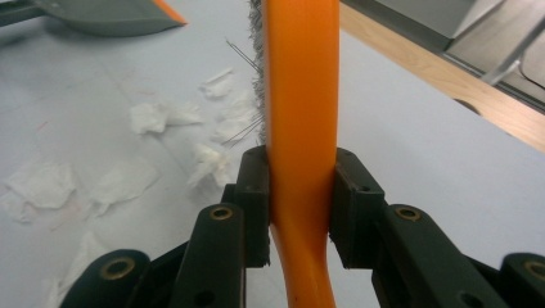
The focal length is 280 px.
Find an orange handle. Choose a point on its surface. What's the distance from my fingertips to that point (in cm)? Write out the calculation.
Where the fingertips would meet: pixel (294, 169), depth ≈ 11.2 cm
Orange handle: pixel (300, 21), depth ≈ 7.8 cm
Forward = object depth - fingertip depth = 7.8 - 11.2 = -3.4 cm
Right of the fingertips ≈ -0.1 cm
Down from the fingertips ≈ -4.4 cm
Straight-line distance = sqrt(forward^2 + right^2 + down^2) = sqrt((-3.4)^2 + (-0.1)^2 + (-4.4)^2) = 5.6 cm
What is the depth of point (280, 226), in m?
0.09
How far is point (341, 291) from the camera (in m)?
0.20
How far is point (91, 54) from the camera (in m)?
0.34
